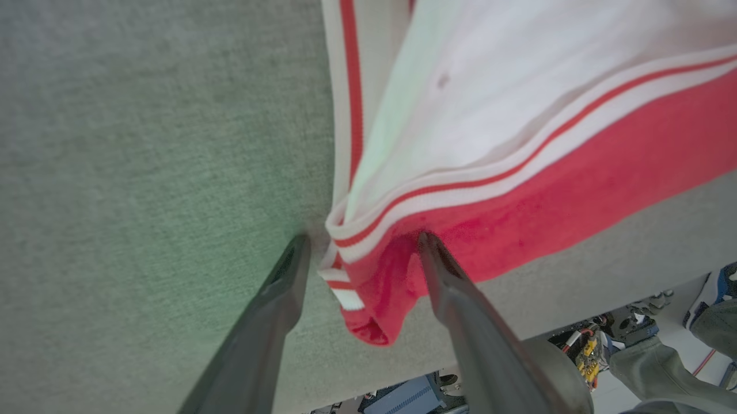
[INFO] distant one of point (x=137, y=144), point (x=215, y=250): point (x=215, y=250)
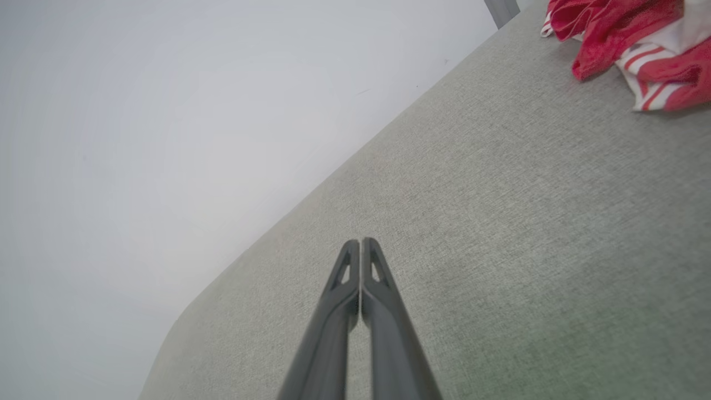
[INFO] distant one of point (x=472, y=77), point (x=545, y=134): point (x=472, y=77)
